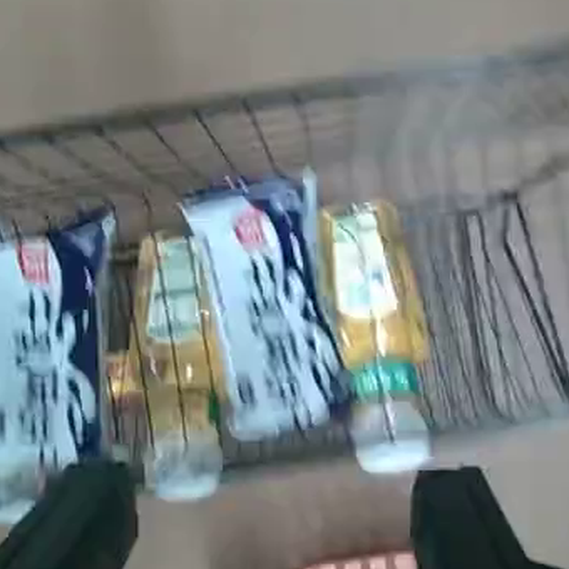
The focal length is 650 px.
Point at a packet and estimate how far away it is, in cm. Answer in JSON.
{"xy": [42, 395], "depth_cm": 22.3}
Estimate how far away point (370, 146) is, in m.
0.59
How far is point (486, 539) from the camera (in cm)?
10.7
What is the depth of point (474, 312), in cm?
59.3
